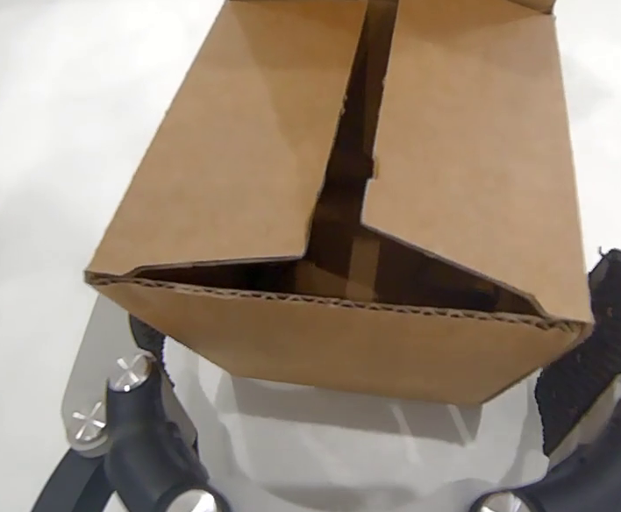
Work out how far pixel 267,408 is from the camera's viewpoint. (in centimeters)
~13.9 cm
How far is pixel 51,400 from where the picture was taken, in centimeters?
~15.1 cm
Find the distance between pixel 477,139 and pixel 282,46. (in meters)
~0.049 m
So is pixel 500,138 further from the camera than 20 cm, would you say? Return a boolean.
false
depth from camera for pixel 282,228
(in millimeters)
~65 mm
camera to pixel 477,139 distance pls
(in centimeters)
~6.8 cm
